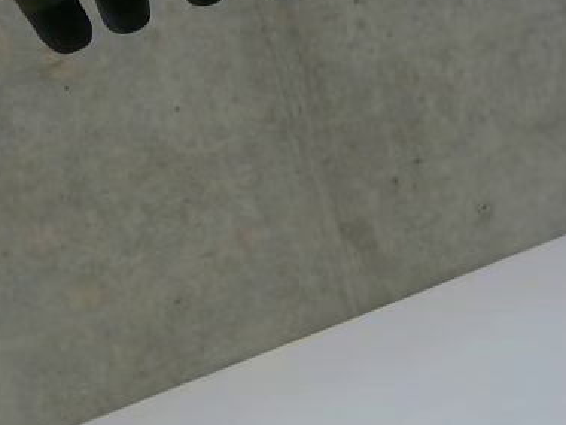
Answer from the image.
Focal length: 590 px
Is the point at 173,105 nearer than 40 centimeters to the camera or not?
No.
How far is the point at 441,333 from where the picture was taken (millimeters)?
Along the camera's viewing axis, the point at 441,333 is 634 millimeters out.
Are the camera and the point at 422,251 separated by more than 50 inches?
No.
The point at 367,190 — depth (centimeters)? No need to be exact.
The point at 367,190 sits 74 centimeters from the camera.
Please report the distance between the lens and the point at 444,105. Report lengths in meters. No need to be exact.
Relative to the camera, the point at 444,105 sits at a depth of 0.75 meters.
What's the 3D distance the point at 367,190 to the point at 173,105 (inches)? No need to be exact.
The point at 367,190 and the point at 173,105 sit about 10 inches from each other.
